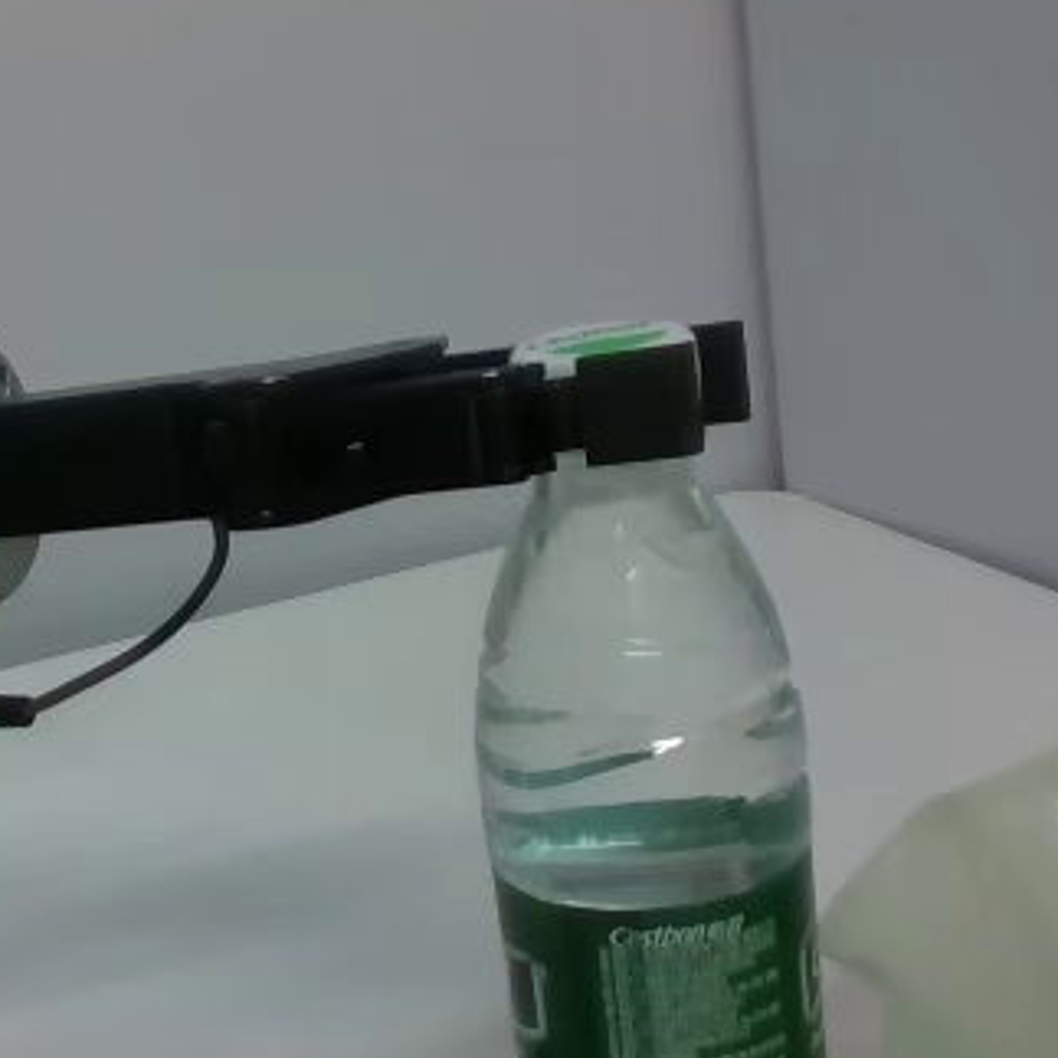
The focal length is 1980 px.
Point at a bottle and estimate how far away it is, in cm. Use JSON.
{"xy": [643, 741], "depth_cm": 34.5}
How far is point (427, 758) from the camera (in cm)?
63.1
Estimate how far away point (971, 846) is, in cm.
42.0
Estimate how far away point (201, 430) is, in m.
0.344
